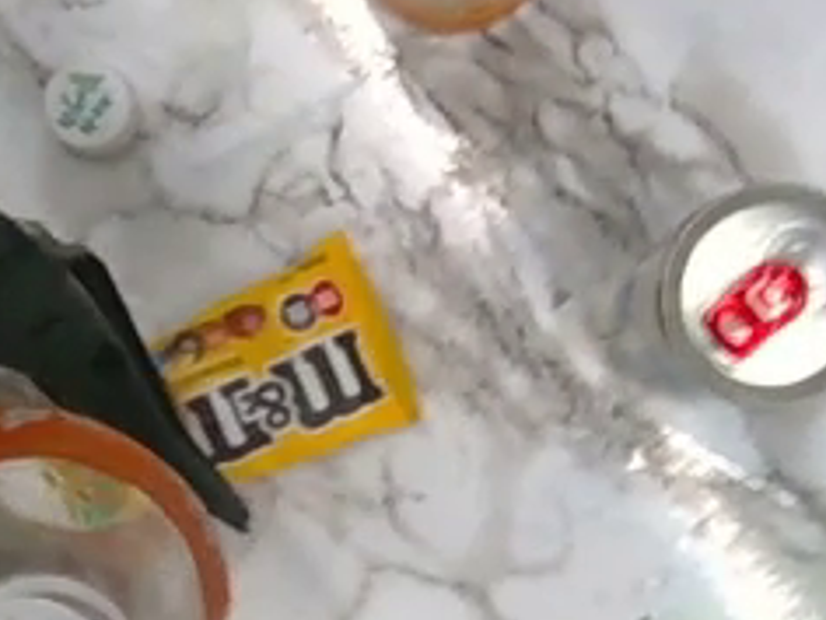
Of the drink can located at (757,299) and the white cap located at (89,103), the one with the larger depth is the white cap.
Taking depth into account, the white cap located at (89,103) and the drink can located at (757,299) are 24.4 centimeters apart.
